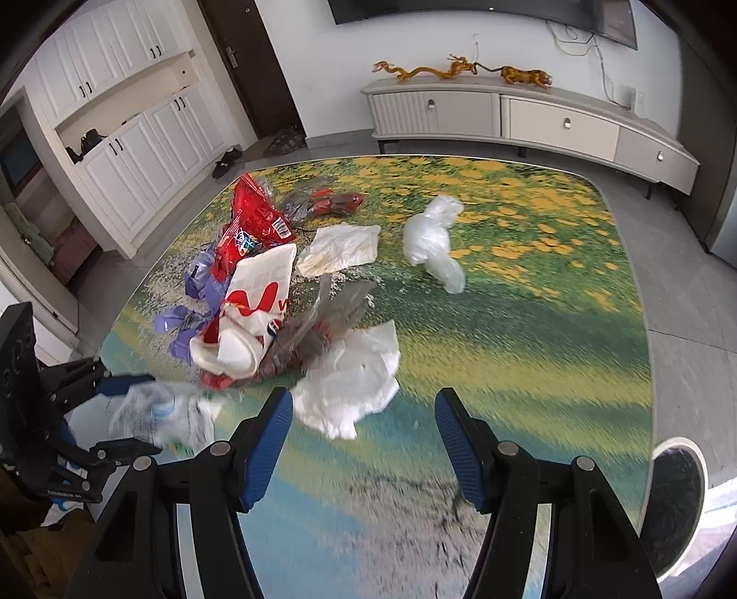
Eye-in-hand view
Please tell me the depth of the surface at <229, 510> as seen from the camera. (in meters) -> around 0.050 m
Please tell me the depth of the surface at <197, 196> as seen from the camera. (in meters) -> around 1.808 m
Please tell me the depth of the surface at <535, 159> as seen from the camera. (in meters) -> around 1.059 m
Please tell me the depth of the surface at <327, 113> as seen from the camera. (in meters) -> around 1.411 m
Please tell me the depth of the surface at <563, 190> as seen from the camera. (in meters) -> around 0.236 m
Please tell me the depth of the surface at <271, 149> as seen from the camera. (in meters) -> around 1.755 m
